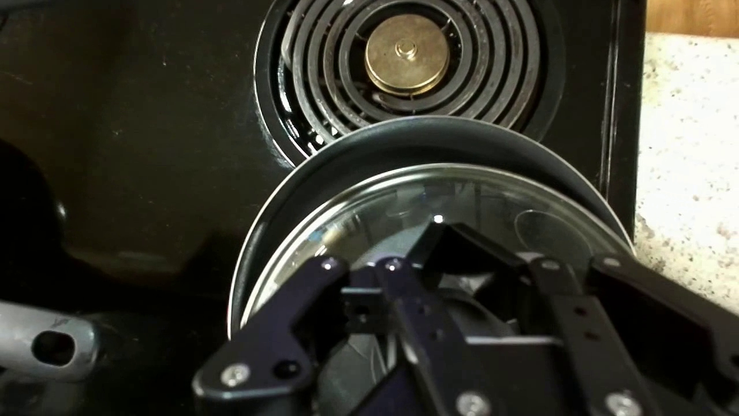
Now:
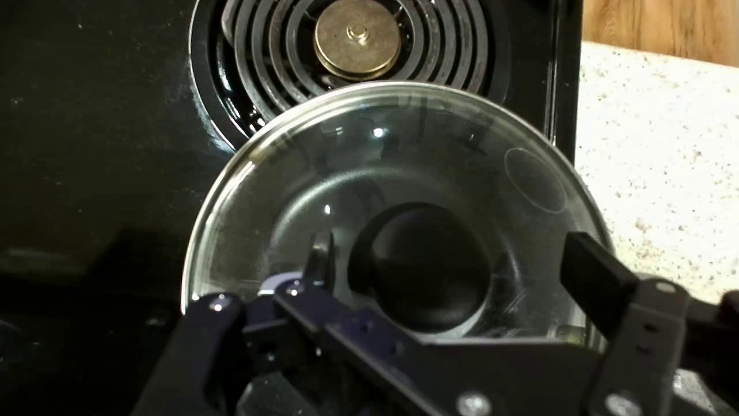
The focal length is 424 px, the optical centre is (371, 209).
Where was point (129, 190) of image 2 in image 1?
[206, 207]
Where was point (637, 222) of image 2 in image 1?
[718, 228]
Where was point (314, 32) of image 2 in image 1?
[365, 52]
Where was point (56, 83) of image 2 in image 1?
[146, 115]
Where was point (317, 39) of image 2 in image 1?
[368, 58]
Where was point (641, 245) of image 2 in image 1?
[723, 253]
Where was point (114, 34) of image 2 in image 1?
[192, 68]
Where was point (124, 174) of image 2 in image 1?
[202, 193]
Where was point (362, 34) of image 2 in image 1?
[411, 51]
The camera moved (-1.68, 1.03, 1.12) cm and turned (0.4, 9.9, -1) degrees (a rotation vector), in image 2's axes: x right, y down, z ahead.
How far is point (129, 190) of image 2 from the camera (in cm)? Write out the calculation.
In image 1: (206, 207)
Lens distortion: small
Corrected for the turn = (206, 207) rotated by (-0.4, -9.9, 1) degrees = (115, 206)
Parallax in y = 206 - 190 = 16 px
Pixels from centre = 206 - 209 = -3 px
Depth = (focal length · move down - pixels from centre · move ahead) / parallax = (424 · 1.03 - (-3) · 1.12) / 16 = (436.72 - (-3.36)) / 16 = 440.08 / 16 = 27.5 cm
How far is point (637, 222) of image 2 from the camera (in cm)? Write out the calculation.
In image 1: (718, 228)
Lens distortion: small
Corrected for the turn = (718, 228) rotated by (-0.4, -9.9, 1) degrees = (610, 233)
Parallax in x = 610 - 637 = -27 px
Pixels from centre = 610 - 371 = 239 px
Depth = (focal length · move right - pixels from centre · move ahead) / parallax = (424 · (-1.68) - 239 · 1.12) / (-27) = (-712.32 - 267.68) / (-27) = -980 / (-27) = 36.3 cm
